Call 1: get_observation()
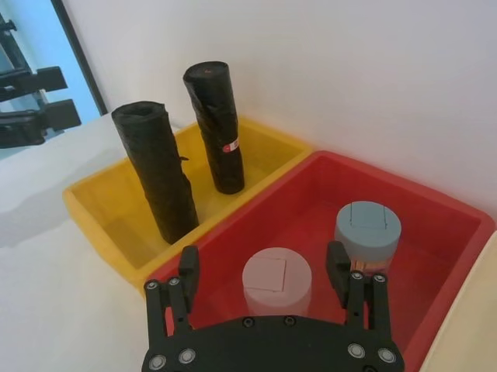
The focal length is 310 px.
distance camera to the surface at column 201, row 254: 261 mm
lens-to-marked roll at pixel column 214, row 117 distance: 330 mm
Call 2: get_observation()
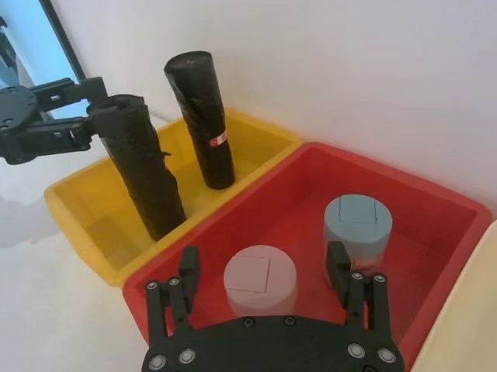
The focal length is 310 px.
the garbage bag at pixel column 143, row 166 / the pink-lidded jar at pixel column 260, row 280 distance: 145 mm
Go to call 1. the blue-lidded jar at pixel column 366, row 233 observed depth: 233 mm
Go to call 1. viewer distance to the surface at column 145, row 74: 563 mm
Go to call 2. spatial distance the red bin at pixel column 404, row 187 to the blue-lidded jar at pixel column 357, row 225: 84 mm
